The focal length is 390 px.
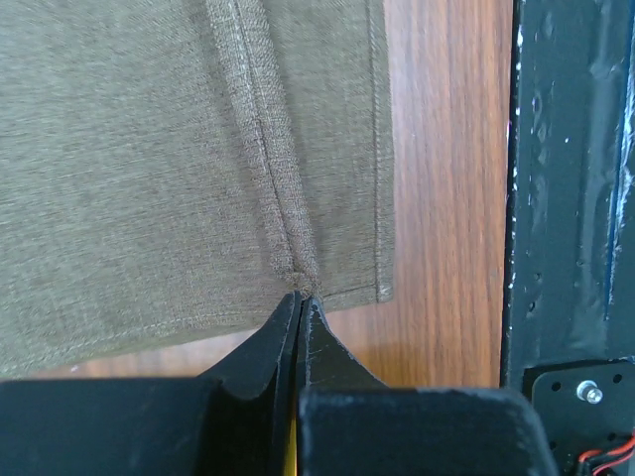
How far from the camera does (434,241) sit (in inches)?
8.34

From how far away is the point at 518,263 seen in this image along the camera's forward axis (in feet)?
0.720

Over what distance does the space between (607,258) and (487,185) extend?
0.286 feet

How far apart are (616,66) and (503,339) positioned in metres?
0.161

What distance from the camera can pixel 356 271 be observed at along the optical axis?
209 mm

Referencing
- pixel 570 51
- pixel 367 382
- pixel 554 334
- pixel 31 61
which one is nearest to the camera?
pixel 367 382

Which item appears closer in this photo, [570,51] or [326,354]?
[326,354]

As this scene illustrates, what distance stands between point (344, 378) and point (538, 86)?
0.198 meters

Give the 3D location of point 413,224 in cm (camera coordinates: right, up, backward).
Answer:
(4.8, 0.9, -20.8)

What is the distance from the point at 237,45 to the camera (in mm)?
176

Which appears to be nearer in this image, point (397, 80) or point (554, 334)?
point (397, 80)

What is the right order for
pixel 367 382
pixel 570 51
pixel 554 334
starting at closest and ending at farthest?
pixel 367 382
pixel 570 51
pixel 554 334

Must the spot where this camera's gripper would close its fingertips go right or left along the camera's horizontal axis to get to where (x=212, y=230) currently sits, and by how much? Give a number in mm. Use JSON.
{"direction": "left", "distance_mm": 48}

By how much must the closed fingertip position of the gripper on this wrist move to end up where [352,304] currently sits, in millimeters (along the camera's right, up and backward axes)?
(24, -11, -64)

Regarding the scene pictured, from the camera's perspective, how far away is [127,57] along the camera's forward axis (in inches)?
6.84

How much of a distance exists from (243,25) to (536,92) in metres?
0.152

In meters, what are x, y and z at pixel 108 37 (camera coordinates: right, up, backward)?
(-0.096, 0.091, -0.171)

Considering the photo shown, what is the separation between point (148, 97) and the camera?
17.9cm

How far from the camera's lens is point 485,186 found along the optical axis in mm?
210

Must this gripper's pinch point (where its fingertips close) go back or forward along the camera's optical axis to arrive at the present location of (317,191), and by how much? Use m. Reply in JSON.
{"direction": "forward", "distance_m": 0.050}

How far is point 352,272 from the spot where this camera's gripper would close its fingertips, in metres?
0.066

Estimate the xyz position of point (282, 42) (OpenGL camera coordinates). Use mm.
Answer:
(-20, 94, -181)

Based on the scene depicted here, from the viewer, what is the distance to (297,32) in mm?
181

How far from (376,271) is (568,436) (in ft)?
0.543

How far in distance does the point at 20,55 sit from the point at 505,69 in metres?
0.230

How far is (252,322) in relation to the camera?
0.677ft

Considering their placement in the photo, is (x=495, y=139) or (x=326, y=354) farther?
(x=495, y=139)
